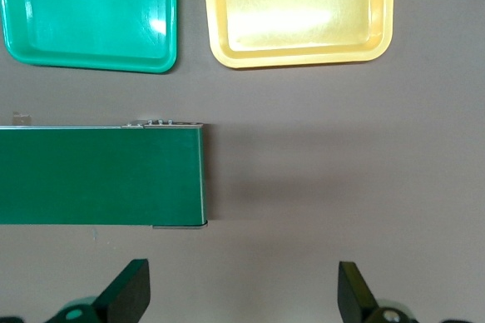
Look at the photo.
Straight-line range from the fingertips to the yellow tray seen at <284, 7>: 0.42m.
